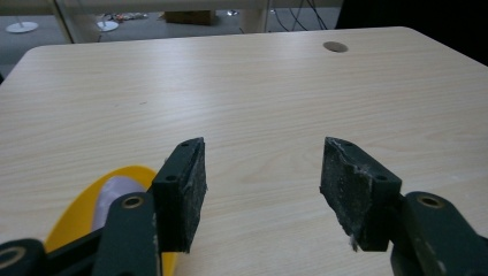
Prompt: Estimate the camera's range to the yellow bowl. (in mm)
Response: ~163 millimetres

